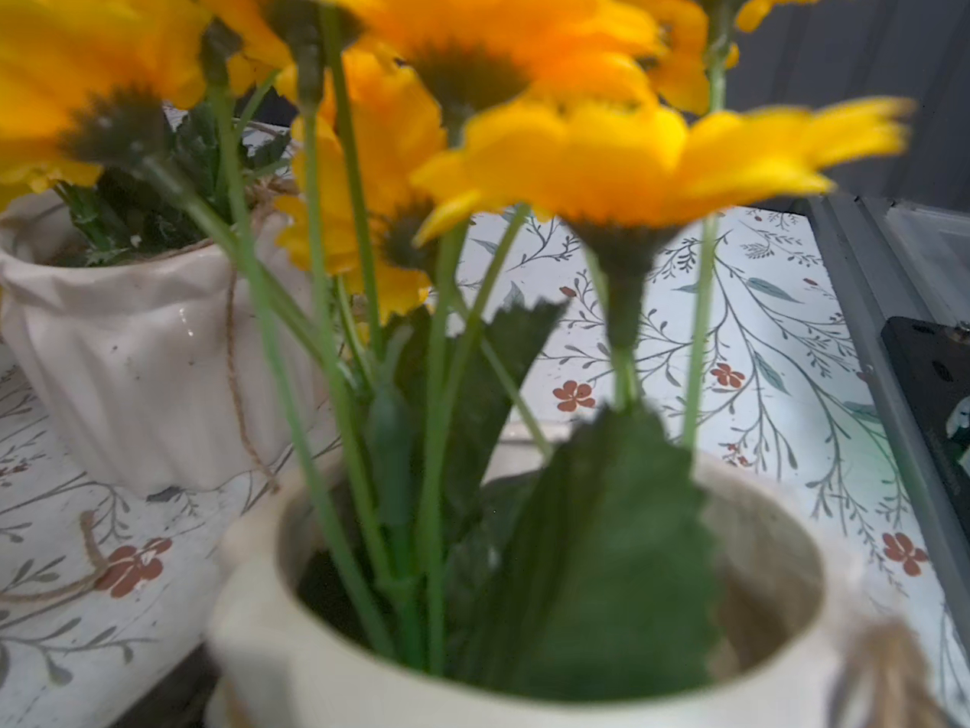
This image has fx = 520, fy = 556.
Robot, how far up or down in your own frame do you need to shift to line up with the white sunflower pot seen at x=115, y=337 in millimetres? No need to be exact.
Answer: 22 millimeters up
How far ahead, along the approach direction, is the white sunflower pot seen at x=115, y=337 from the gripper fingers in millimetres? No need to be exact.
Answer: about 62 millimeters
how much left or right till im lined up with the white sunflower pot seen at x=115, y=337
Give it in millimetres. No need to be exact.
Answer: 114 millimeters to the left
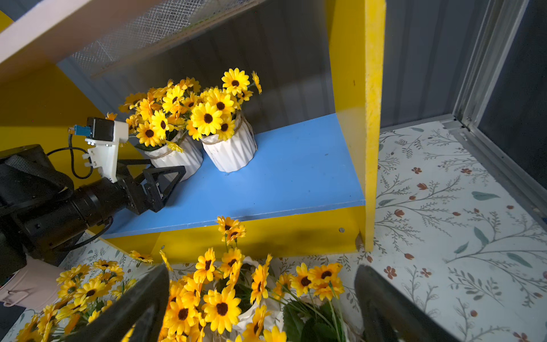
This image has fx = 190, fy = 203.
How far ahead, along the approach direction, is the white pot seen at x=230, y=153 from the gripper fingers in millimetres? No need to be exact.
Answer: about 253 millimeters
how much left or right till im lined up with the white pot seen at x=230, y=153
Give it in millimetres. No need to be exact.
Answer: 64 millimeters to the left
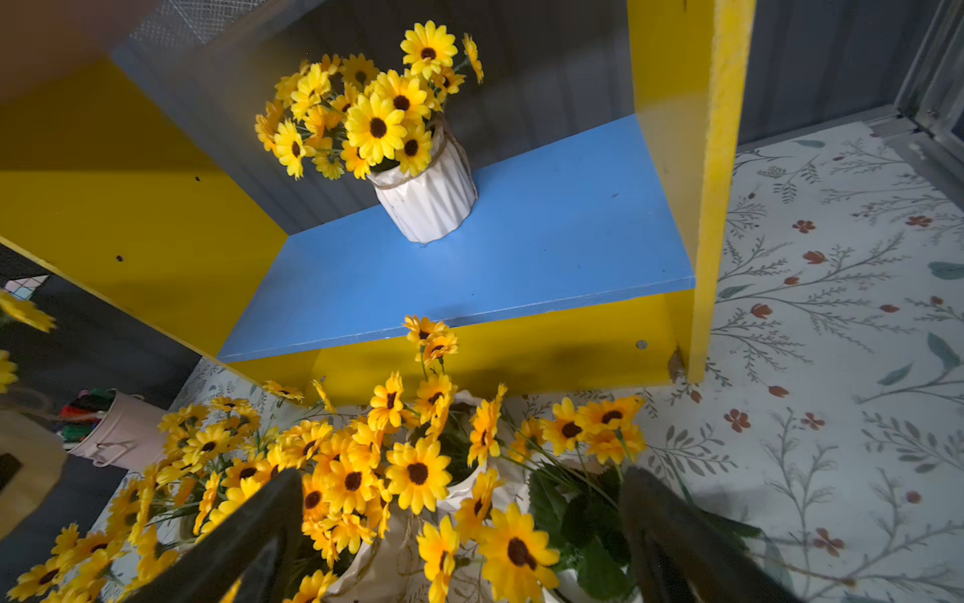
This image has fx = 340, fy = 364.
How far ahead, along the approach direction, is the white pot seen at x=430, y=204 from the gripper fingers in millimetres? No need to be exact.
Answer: about 260 millimeters
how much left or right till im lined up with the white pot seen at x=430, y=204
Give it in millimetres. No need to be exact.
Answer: 38 millimeters to the left
